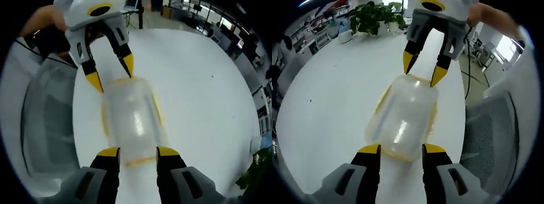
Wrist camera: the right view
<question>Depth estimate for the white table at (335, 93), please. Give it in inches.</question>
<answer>The depth is 10.1 inches.</answer>
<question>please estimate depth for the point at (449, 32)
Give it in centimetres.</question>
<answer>The point at (449, 32) sits about 8.9 centimetres away.</answer>
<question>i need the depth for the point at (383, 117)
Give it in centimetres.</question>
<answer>Depth: 23.4 centimetres.</answer>
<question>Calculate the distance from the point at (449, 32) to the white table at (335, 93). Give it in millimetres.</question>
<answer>Looks like 367 millimetres.</answer>
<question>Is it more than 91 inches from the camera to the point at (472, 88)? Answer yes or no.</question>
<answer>No.</answer>
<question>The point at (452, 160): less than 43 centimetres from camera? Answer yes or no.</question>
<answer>Yes.</answer>
